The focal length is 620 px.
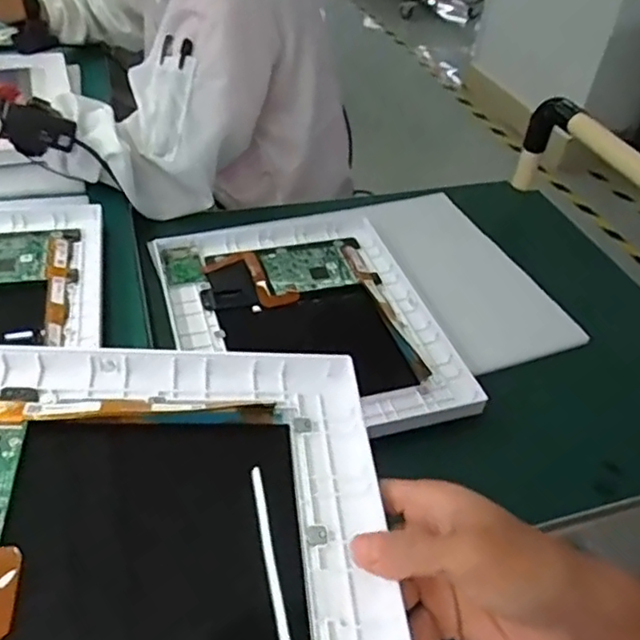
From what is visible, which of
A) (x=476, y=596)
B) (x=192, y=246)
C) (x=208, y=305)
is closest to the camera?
(x=476, y=596)

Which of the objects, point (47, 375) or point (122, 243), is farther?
point (122, 243)

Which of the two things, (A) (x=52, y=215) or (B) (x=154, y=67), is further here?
(B) (x=154, y=67)

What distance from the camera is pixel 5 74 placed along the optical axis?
0.876 meters

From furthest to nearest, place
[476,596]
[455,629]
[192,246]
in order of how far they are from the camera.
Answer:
1. [192,246]
2. [455,629]
3. [476,596]

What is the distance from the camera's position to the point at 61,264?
1.949 feet

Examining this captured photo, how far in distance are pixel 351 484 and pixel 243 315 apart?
0.980 feet

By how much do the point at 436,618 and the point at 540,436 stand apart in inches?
15.03

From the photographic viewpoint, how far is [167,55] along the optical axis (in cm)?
71.9

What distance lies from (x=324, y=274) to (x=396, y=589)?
1.357 ft

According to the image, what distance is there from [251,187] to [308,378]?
1.809ft

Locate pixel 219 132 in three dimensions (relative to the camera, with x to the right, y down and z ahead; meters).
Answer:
(-0.113, -0.209, 0.692)

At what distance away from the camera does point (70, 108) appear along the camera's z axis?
665mm

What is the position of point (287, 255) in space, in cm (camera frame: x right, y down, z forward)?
(-3.7, -7.3, 69.1)

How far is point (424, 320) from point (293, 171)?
0.342 meters

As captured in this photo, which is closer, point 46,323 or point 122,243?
point 46,323

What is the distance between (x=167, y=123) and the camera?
69.7 cm

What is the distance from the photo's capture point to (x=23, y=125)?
2.153 ft

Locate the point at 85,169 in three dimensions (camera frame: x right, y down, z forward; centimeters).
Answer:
(-26.3, -16.9, 69.3)

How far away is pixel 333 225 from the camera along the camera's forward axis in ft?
2.436

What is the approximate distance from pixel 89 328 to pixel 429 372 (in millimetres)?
309

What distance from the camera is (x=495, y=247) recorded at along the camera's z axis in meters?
0.756

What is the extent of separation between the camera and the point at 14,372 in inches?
14.19
